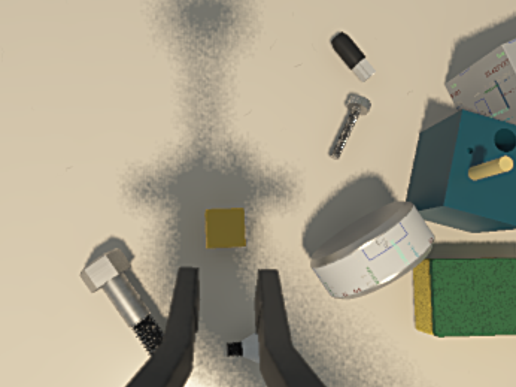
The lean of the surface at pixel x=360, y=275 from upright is 49°.
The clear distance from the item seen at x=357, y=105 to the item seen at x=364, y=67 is 0.8 inches.
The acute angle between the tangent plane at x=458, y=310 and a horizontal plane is 0°.
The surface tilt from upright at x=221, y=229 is 90°.
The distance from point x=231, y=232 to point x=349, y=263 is 3.5 inches.
